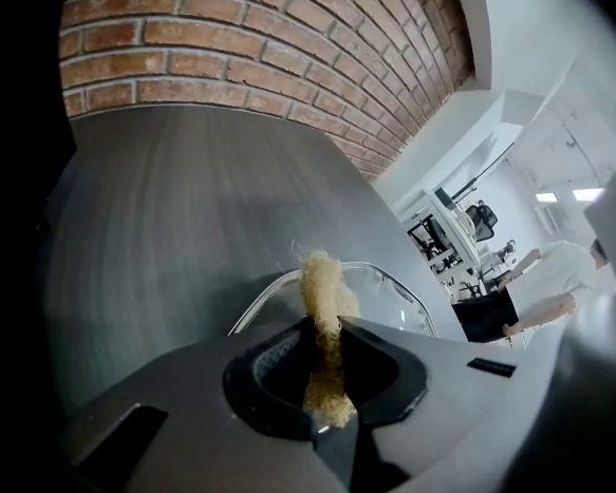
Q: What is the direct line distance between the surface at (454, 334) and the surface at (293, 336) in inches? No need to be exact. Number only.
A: 14
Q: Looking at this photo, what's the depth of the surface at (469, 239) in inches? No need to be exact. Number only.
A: 35
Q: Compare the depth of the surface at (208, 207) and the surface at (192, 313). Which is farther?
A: surface at (208, 207)
